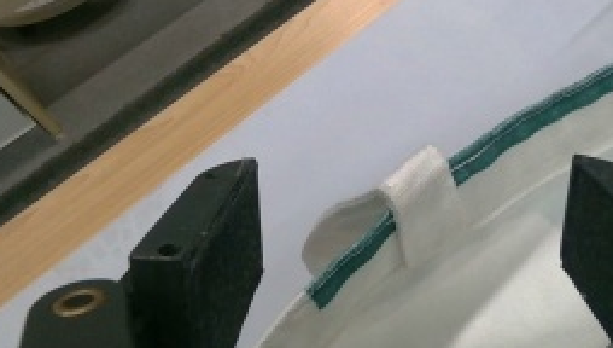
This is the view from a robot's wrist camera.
Compared with pixel [8, 105], pixel [240, 3] is farther from the lens by 0.25 metres.
The direct distance between pixel [225, 35] and pixel [90, 64] works out to 0.41 metres.
In the depth comparison of pixel [90, 64] and pixel [536, 85], the closer one is pixel [536, 85].
